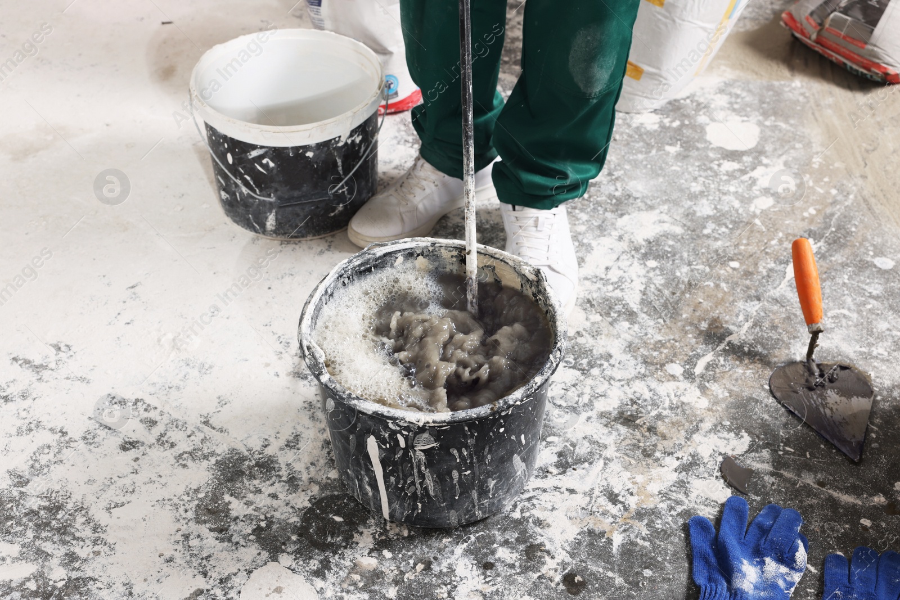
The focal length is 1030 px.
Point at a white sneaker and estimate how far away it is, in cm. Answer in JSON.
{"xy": [413, 204], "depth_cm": 162.7}
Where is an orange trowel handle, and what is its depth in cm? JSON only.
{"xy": [808, 283], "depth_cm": 141.8}
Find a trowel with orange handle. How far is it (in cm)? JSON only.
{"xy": [823, 382], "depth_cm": 143.2}
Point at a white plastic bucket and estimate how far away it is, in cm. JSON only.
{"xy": [291, 127], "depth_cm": 148.5}
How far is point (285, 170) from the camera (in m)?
1.54
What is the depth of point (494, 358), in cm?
121.8
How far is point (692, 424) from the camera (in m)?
1.40
